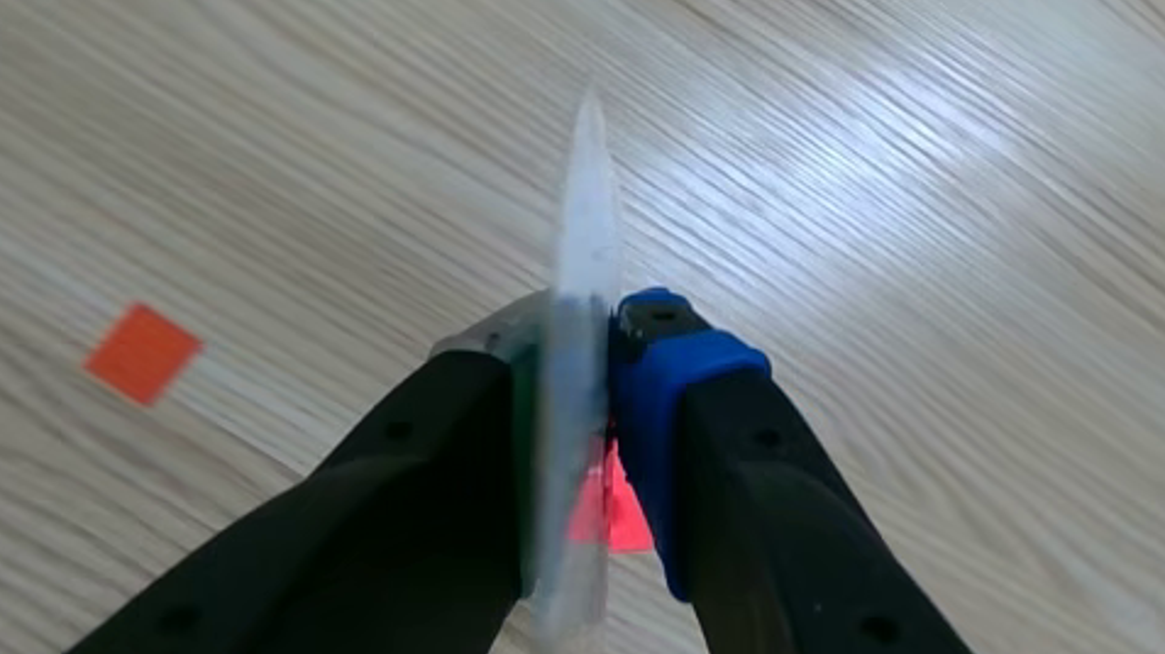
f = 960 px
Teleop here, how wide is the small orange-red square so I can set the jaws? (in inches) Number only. 0.7
